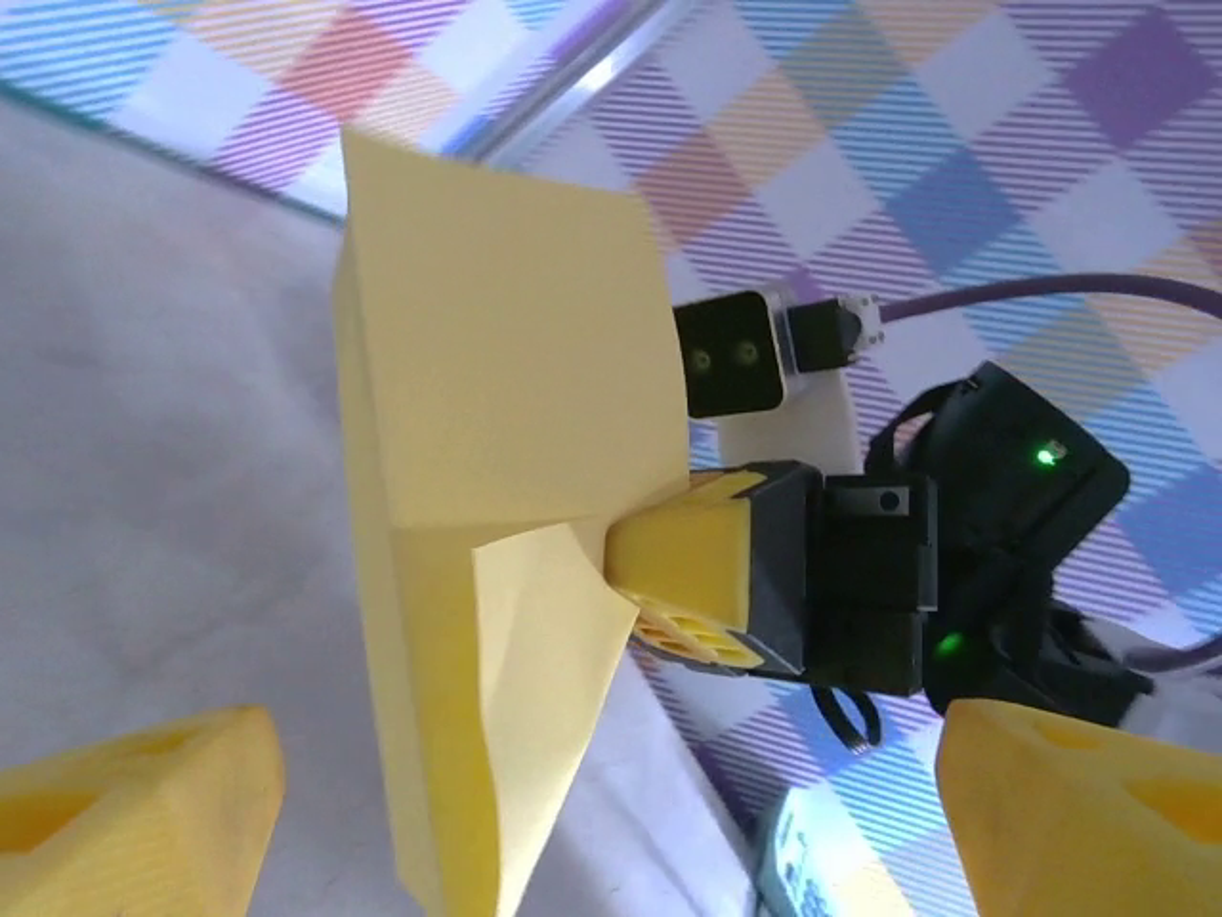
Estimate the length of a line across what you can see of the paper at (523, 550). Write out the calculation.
Actual size ~ 15.5 cm
Endpoints: (496, 174), (544, 839)
Apparent size = sqrt((544 - 496)**2 + (839 - 174)**2) = 667 px
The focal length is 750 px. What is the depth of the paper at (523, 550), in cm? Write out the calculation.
Distance = focal length * actual size / apparent size = 750 * 15.5 / 667 = 17.4 cm
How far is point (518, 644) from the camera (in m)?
0.16
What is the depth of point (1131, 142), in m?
0.65
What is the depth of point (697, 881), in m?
0.58
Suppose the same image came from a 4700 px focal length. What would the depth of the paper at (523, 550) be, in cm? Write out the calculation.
Distance = focal length * actual size / apparent size = 4700 * 15.5 / 667 = 109.2 cm
